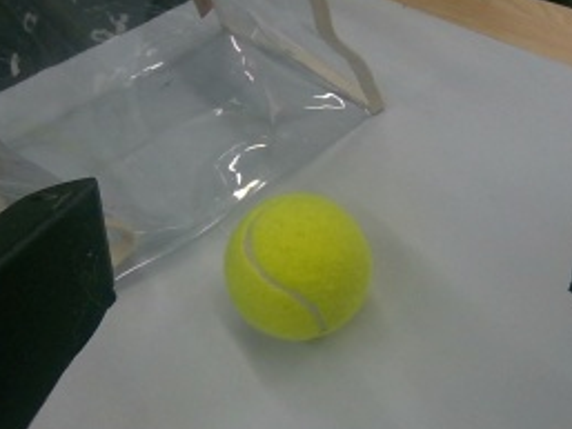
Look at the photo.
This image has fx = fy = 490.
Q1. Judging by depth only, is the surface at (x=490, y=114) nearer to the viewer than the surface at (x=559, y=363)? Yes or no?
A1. no

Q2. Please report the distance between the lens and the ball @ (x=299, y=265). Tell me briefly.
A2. Its depth is about 7.6 in.

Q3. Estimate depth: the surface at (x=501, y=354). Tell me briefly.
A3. The depth is 8.2 in.

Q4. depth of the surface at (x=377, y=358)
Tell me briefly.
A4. The camera is 8.7 in from the surface at (x=377, y=358).

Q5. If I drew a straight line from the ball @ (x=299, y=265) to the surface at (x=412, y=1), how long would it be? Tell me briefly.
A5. Approximately 14.4 in.

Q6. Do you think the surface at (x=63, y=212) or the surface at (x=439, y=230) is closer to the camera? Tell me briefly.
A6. The nearer one is the surface at (x=63, y=212).

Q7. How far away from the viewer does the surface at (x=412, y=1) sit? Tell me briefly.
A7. 17.9 in, roughly.

